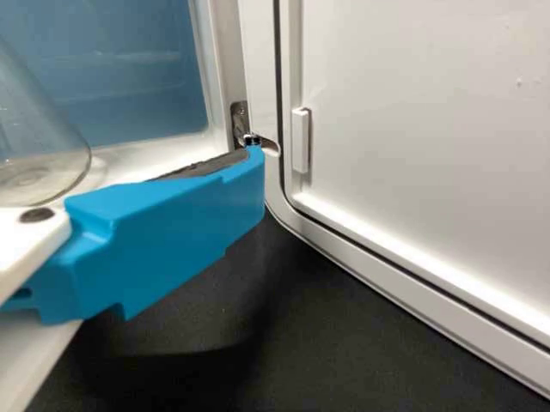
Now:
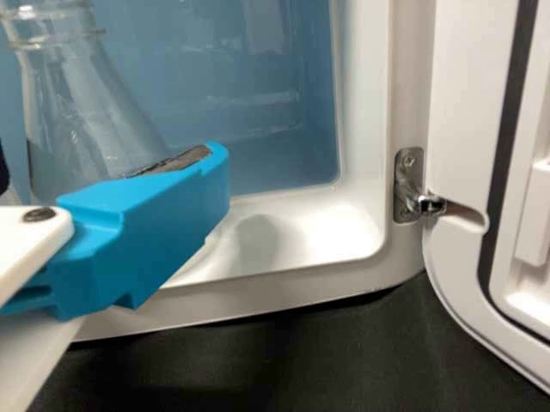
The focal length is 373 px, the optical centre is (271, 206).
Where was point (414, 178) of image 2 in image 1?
[246, 124]
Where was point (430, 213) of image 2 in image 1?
[253, 146]
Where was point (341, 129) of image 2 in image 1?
[205, 86]
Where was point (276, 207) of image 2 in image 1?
[159, 150]
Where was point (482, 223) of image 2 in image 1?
[277, 150]
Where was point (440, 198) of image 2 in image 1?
[257, 136]
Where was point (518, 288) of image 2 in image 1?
[301, 190]
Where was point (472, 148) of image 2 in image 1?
[267, 100]
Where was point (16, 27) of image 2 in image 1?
out of view
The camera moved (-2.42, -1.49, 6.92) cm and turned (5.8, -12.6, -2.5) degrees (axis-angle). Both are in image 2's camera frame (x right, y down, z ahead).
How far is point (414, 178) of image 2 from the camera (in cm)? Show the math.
Match in image 1: (246, 124)
Lens distortion: small
With the camera's turn undone = (246, 124) rotated by (-5.8, 12.6, 2.5) degrees = (331, 163)
Parallax in x = 331 - 414 = -83 px
Pixels from centre = 331 - 271 = 60 px
Depth = (focal length · move right - pixels from centre · move ahead) / parallax = (373 · (-2.42) - 60 · 6.92) / (-83) = (-902.66 - 415.2) / (-83) = -1317.86 / (-83) = 15.9 cm
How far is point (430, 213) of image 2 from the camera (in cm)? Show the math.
Match in image 1: (253, 146)
Lens distortion: small
With the camera's turn undone = (253, 146) rotated by (-5.8, 12.6, 2.5) degrees = (337, 185)
Parallax in x = 337 - 430 = -93 px
Pixels from centre = 337 - 271 = 66 px
Depth = (focal length · move right - pixels from centre · move ahead) / parallax = (373 · (-2.42) - 66 · 6.92) / (-93) = (-902.66 - 456.72) / (-93) = -1359.38 / (-93) = 14.6 cm
